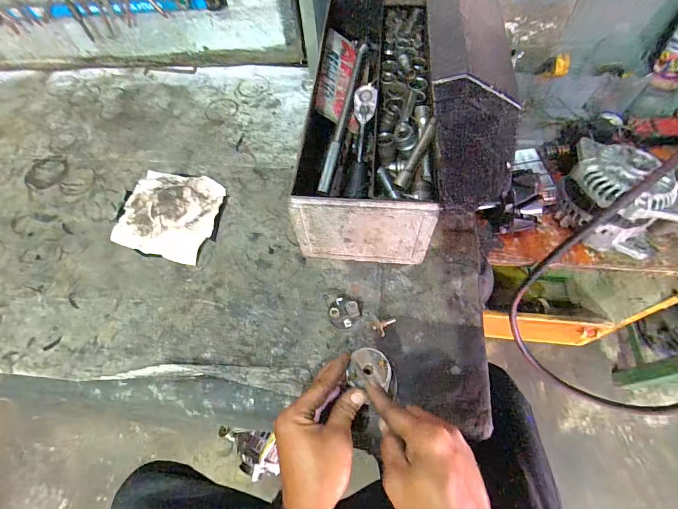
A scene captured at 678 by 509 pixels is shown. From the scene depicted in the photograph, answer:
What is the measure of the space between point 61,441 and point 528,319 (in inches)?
52.90

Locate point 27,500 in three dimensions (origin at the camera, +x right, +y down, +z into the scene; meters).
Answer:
(-0.838, 0.661, 0.945)

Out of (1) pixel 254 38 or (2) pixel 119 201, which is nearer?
(2) pixel 119 201

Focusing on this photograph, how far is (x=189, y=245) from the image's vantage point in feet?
1.903

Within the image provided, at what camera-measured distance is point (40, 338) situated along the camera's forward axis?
0.529 m

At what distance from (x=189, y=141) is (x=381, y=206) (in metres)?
0.478

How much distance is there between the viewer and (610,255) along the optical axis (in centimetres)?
60.6

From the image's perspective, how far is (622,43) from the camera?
68.9cm

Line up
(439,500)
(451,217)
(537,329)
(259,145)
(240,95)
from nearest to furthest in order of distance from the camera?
1. (439,500)
2. (451,217)
3. (259,145)
4. (240,95)
5. (537,329)

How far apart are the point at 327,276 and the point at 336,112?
0.906 feet

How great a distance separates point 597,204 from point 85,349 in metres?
0.790

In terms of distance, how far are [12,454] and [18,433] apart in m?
0.056

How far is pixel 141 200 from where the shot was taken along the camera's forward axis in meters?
0.626

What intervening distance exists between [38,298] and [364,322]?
518 mm

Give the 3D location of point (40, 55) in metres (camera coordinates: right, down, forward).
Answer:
(-0.696, -0.462, 0.820)

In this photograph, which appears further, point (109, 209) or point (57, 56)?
point (57, 56)

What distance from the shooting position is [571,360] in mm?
1023

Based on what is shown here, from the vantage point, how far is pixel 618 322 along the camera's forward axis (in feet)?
2.788

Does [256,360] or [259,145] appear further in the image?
[259,145]

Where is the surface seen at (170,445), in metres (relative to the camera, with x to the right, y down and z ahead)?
(-0.472, 0.535, 0.983)

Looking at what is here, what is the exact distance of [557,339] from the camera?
0.928 meters

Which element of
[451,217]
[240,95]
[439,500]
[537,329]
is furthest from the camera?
[537,329]

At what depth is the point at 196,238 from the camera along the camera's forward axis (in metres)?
0.586
